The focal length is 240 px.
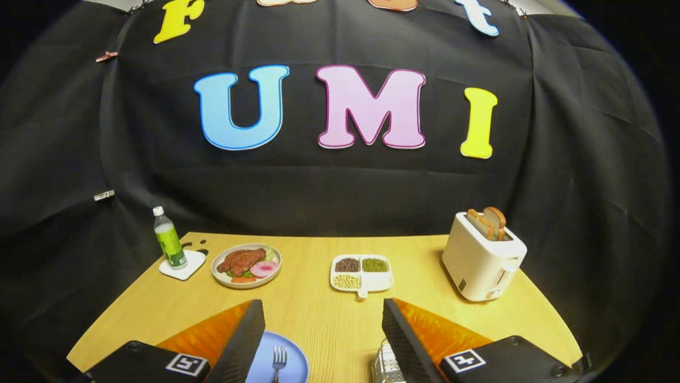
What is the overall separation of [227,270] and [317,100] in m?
0.630

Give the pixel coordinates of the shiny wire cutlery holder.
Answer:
(388, 371)

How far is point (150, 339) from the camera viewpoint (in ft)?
0.958

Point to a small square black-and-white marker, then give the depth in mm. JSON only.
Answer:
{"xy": [186, 364], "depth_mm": 52}

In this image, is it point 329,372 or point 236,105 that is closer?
point 329,372

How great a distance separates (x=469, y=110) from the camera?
710mm

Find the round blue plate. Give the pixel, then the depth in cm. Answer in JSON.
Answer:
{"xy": [293, 371], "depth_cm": 29.0}

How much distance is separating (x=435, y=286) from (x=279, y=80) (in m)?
0.816

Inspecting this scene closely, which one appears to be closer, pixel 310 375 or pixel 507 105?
pixel 310 375

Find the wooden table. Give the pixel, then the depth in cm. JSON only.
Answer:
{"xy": [334, 349], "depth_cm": 35.6}

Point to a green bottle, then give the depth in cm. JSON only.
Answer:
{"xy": [167, 237], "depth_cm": 54.8}

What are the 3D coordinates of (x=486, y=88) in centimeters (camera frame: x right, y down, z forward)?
(52.7, -43.3, 68.3)

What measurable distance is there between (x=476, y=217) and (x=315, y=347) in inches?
19.01

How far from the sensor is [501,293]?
1.421 feet

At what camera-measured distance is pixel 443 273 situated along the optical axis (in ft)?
1.963

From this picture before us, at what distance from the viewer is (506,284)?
420 mm

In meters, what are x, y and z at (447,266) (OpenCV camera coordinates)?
(0.300, 0.230, 0.592)

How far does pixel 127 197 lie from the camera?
2.456 feet

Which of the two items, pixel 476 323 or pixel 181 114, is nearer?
pixel 476 323

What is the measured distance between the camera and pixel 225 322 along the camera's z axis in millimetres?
99

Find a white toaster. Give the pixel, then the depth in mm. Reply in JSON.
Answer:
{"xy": [483, 256], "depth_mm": 428}

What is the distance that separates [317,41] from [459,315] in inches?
37.59

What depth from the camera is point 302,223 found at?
82.8 cm
